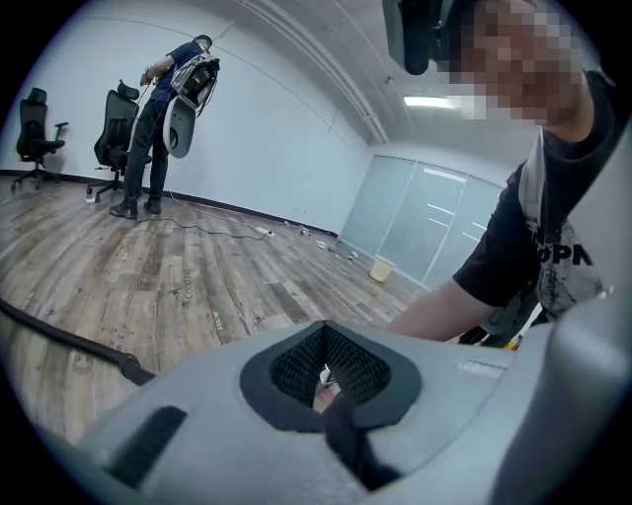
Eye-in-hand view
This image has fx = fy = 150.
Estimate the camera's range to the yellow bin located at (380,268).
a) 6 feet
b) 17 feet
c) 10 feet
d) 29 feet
a
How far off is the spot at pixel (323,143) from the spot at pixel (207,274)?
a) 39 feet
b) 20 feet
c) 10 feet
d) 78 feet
c
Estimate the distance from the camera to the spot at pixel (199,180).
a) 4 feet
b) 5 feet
b
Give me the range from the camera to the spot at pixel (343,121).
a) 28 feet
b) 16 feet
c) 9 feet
c
